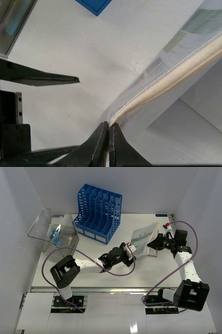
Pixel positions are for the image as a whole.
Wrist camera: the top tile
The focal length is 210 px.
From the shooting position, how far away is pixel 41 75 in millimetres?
251

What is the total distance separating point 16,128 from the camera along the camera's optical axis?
261 millimetres

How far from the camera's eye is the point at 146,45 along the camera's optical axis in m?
0.364

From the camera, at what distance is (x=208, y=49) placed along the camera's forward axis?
12.5 cm

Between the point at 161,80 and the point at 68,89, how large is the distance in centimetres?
34.0

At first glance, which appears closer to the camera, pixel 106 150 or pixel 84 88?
pixel 106 150

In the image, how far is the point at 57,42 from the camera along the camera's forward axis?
1.682ft

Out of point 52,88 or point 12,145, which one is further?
point 52,88

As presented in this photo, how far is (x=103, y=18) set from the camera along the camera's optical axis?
17.28 inches

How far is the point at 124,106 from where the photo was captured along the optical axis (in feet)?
0.469

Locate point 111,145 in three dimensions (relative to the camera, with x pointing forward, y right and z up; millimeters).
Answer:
(99, 0, -30)

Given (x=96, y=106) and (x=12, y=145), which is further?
(x=96, y=106)

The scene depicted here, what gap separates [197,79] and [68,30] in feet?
1.048

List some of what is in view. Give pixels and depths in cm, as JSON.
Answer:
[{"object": "pouch", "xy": [203, 52], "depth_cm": 12.6}]

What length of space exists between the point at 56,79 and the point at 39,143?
27.6cm

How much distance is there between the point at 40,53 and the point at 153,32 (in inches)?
12.15

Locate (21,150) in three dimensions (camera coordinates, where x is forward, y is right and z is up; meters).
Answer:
(0.259, -0.113, -0.084)

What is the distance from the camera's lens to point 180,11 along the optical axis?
341 mm
